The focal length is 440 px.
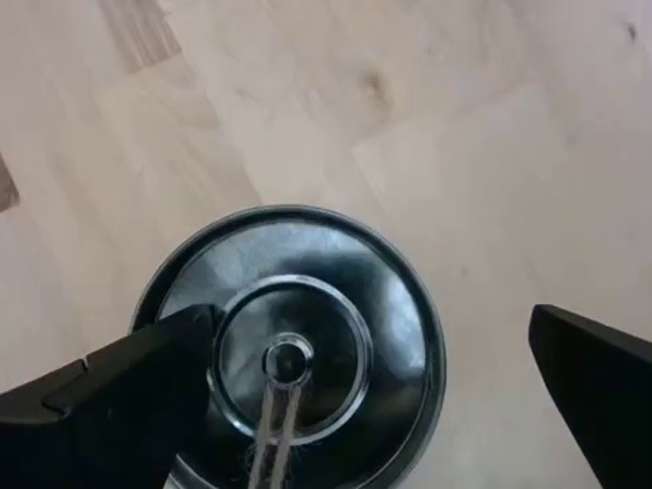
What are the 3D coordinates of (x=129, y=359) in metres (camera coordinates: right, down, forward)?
(-0.033, 0.020, 0.074)

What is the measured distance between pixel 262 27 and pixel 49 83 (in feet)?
0.266

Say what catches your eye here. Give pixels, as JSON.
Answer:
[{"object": "silver holder", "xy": [298, 359]}]

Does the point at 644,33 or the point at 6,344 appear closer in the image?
the point at 6,344

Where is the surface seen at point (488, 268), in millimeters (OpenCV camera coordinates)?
(67, 10, 180)

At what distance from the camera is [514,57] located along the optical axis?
7.58 inches

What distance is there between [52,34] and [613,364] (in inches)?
7.78

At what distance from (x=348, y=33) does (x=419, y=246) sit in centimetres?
9.2

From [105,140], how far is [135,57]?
34 mm

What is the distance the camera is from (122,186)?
0.157 meters

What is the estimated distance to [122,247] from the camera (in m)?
0.155

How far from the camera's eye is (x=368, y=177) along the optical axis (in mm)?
174

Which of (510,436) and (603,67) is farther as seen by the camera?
(603,67)

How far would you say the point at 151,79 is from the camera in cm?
16.3

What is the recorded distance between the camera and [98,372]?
0.069 meters

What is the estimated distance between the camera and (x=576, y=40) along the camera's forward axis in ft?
0.654

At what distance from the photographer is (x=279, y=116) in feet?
0.560

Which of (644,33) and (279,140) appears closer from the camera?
(279,140)
